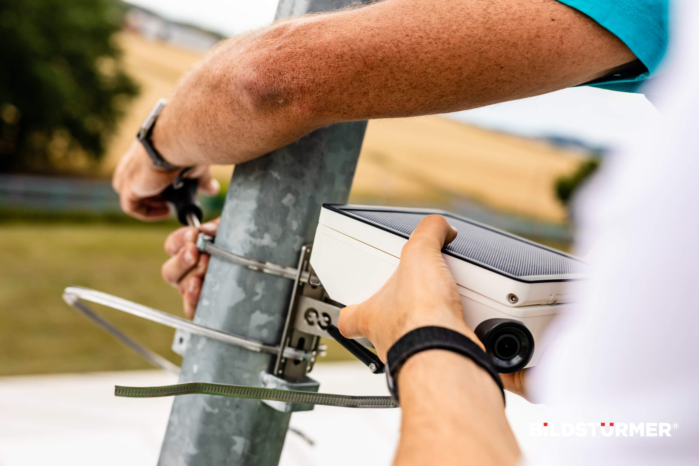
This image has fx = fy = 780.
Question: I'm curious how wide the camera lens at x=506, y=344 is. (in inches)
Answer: 1.8 inches

